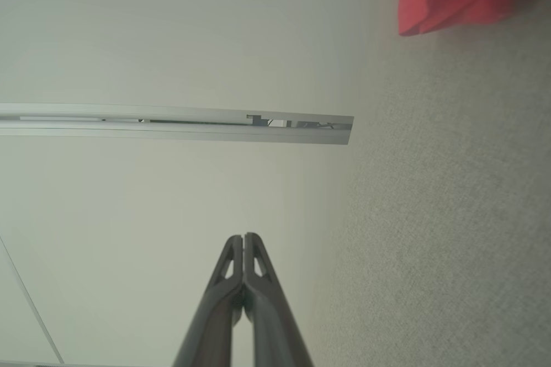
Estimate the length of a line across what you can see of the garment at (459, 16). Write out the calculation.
Physical size ≈ 6.4 cm
Endpoints: (397, 16), (507, 16)
Apparent size = 507 - 397 = 110 px
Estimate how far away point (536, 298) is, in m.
0.12
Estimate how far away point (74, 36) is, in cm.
58.2
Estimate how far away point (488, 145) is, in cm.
14.8
